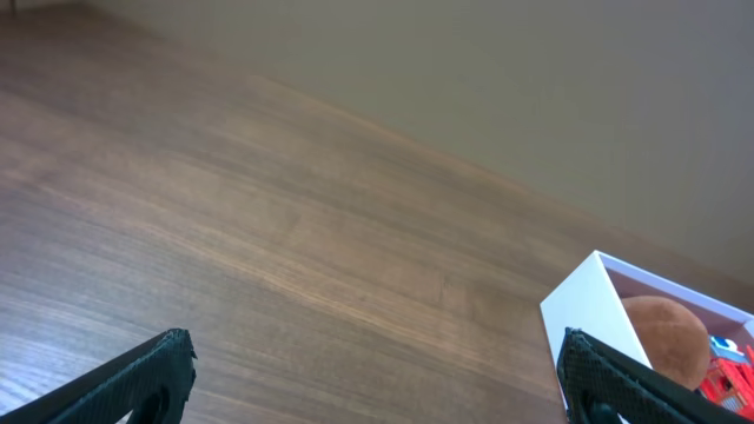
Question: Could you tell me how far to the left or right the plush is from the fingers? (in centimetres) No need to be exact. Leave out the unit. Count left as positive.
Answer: -26

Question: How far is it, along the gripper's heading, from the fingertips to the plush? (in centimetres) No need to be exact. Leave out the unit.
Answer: 18

